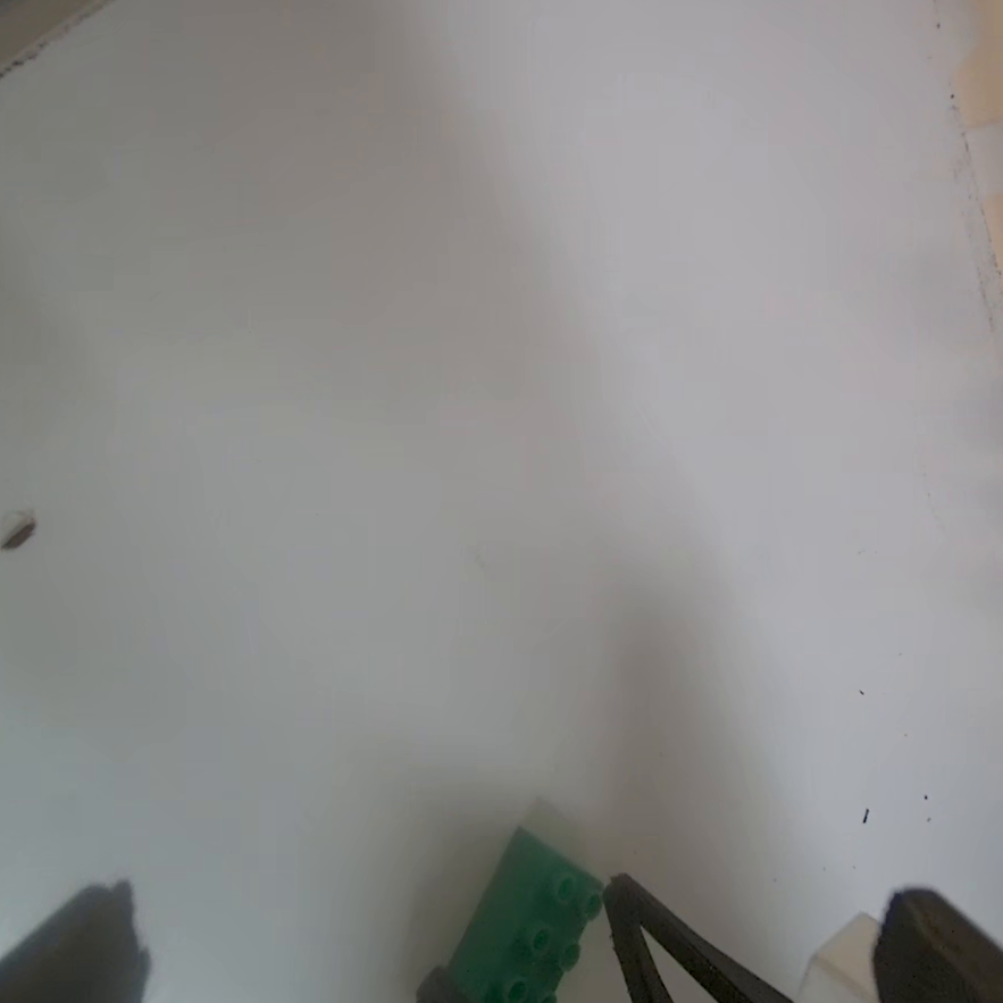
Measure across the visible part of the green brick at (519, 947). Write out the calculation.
Physical span ~ 3.6 cm
Endpoints: (469, 923), (567, 970)
Apparent span = sqrt((567 - 469)**2 + (970 - 923)**2) = 109 px
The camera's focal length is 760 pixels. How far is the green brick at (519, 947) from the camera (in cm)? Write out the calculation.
Depth = focal length * physical span / apparent span = 760 * 3.6 / 109 = 25.1 cm
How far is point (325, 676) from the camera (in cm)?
21.4
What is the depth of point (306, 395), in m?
0.205
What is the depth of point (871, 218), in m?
0.379
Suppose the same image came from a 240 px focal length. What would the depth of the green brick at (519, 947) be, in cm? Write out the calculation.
Depth = focal length * physical span / apparent span = 240 * 3.6 / 109 = 7.9 cm
